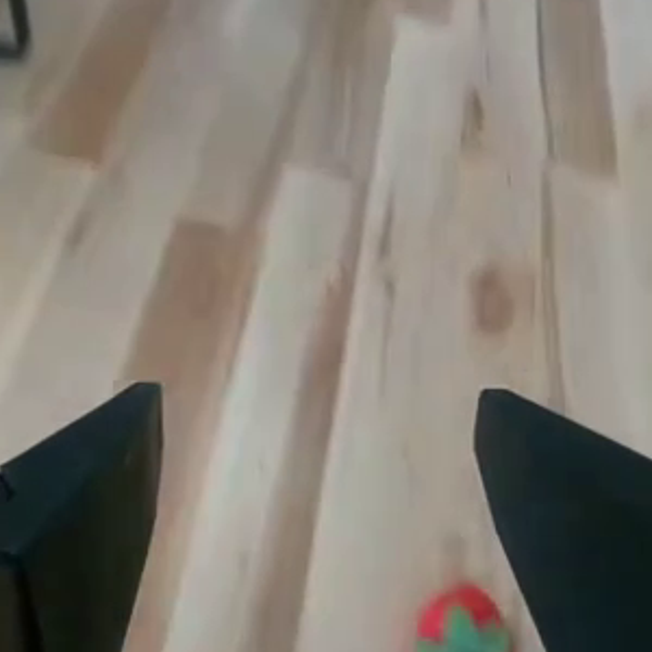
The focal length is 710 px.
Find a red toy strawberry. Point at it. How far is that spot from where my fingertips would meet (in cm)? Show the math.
Where the fingertips would meet: at (322, 432), depth ≈ 11.0 cm
Red toy strawberry: at (461, 635), depth ≈ 24.3 cm
Ahead = object depth - fingertip depth = 24.3 - 11.0 = 13.3 cm
Right of the fingertips ≈ 6.1 cm
Down from the fingertips ≈ 9.4 cm
Total distance = sqrt(ahead^2 + right^2 + down^2) = sqrt(13.3^2 + 6.1^2 + 9.4^2) = 17.4 cm
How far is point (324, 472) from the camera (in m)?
0.275
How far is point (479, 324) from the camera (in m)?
0.321
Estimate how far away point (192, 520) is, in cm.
26.0
